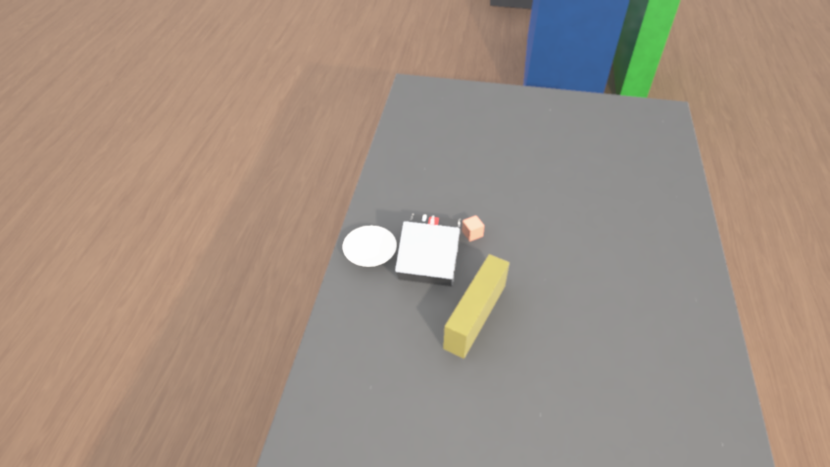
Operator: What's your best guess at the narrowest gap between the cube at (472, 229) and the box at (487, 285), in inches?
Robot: 3 inches
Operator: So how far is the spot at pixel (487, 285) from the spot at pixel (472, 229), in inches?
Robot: 6 inches
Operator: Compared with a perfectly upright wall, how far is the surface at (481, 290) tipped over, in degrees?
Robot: 90°
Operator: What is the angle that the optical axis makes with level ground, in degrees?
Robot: 47°
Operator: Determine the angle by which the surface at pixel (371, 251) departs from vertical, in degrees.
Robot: 89°
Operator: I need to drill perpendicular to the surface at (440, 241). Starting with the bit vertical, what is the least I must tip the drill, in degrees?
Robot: 22°
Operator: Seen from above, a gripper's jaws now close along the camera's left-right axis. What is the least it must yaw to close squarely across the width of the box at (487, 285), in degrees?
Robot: 29°
